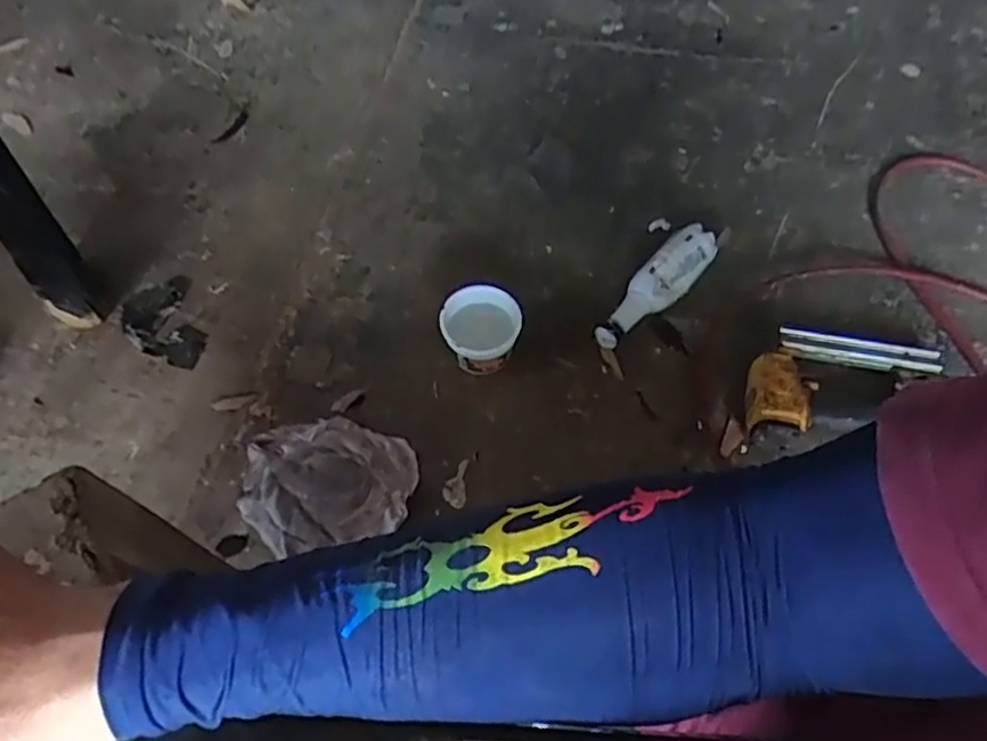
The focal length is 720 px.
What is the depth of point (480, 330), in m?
0.846
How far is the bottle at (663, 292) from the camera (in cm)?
94.0
